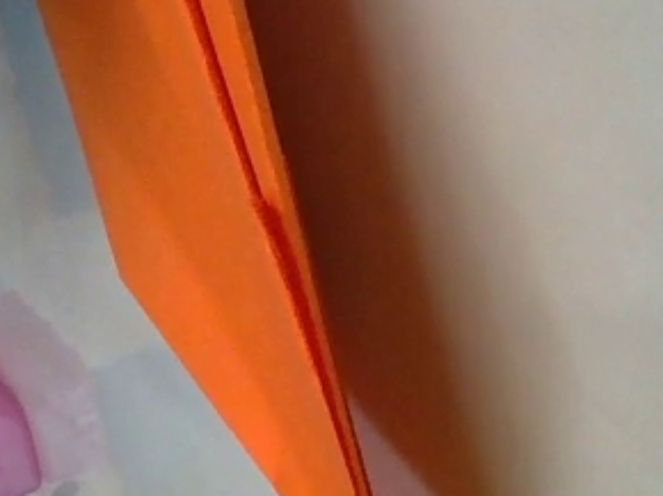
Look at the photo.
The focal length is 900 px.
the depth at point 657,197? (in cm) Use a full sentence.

The z-distance from the camera to point 657,197 is 6.3 cm.

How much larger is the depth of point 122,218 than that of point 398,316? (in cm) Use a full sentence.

Relative to point 398,316, point 122,218 is further back by 6.2 cm.

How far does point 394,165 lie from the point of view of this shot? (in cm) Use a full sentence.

Seen from the camera, point 394,165 lies at a depth of 8.9 cm.

